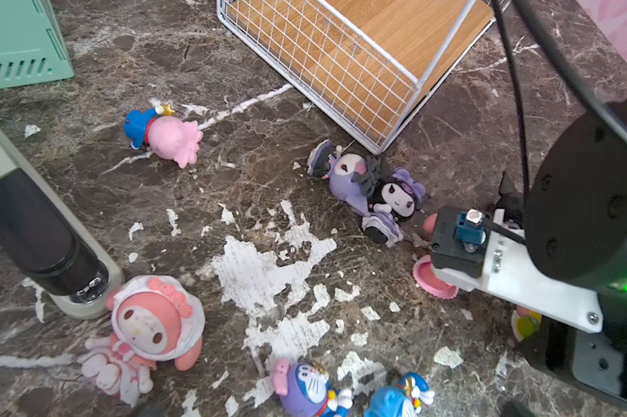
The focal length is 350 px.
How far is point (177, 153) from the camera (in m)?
0.251
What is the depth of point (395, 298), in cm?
26.9
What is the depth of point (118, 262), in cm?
22.6
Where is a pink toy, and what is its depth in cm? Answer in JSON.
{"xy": [157, 316], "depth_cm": 18.6}
